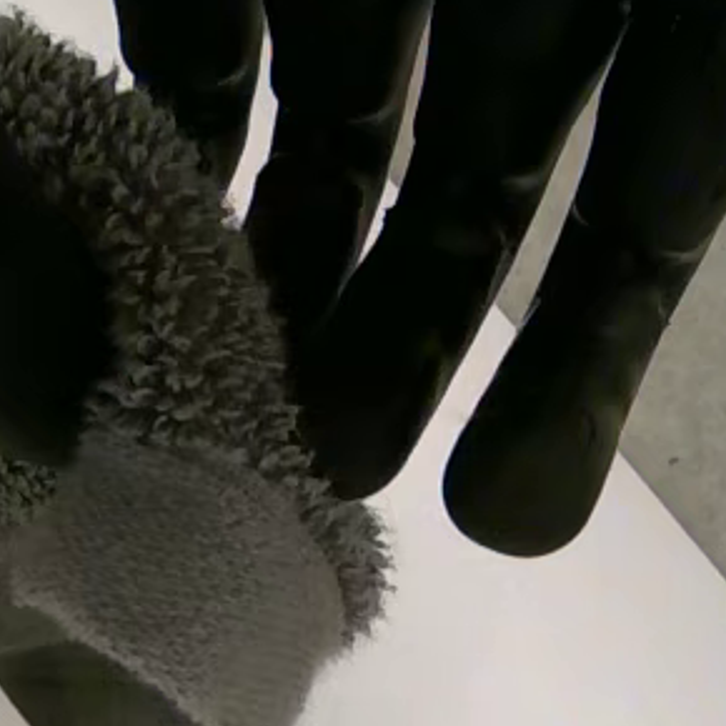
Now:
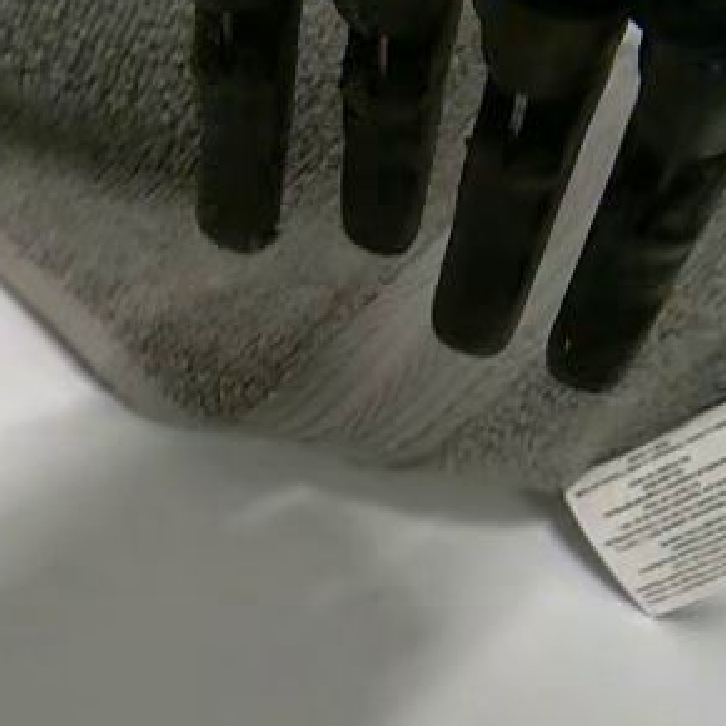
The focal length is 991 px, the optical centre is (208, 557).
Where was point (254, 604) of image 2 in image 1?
out of view
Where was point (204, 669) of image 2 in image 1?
out of view
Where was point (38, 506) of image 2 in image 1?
out of view
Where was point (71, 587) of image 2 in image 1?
out of view
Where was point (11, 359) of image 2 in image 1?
out of view
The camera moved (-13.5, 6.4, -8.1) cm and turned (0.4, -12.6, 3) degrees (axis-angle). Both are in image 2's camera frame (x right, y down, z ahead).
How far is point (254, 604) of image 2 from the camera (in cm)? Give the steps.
Same point in image 1: out of view, so can't triangulate
Depth by eye ~ 24.5 cm
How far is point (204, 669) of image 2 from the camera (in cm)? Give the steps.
Same point in image 1: out of view, so can't triangulate
Depth by eye ~ 23.3 cm
